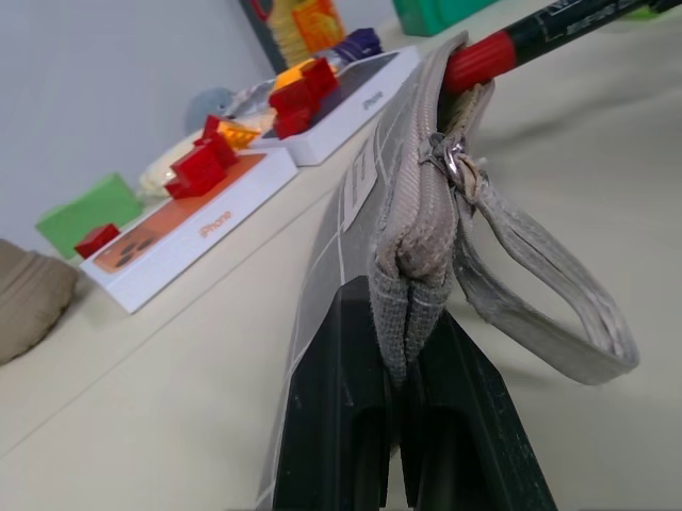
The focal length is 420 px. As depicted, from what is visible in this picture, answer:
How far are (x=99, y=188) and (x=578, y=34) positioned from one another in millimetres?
468

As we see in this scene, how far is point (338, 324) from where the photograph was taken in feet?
0.228

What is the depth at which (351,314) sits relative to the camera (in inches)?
2.79

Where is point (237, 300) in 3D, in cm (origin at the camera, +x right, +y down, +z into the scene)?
(-6.1, 2.7, 25.2)

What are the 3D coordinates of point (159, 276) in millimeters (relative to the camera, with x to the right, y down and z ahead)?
(-132, 15, 310)

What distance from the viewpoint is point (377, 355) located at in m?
0.065

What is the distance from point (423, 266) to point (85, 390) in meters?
0.259

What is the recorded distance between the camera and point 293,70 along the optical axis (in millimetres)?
435

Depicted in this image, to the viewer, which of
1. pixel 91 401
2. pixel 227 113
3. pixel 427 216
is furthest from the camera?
pixel 227 113

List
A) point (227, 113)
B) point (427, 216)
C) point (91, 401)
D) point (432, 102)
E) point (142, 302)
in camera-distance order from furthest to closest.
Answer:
point (227, 113)
point (142, 302)
point (91, 401)
point (432, 102)
point (427, 216)

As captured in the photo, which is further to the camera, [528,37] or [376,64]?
[376,64]

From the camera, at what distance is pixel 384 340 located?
0.065 m

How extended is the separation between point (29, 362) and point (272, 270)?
213 millimetres

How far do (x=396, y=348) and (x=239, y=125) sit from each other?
0.418 metres

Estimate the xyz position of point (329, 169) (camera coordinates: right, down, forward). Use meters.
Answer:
(-0.008, -0.071, 0.345)

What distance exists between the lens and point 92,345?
11.52 inches

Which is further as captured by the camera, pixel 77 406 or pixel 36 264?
pixel 36 264

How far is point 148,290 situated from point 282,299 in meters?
0.132

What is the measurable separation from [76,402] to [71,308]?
0.149 m

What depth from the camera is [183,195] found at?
0.369 metres

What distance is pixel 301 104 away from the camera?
384 mm

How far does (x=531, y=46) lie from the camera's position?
0.568ft
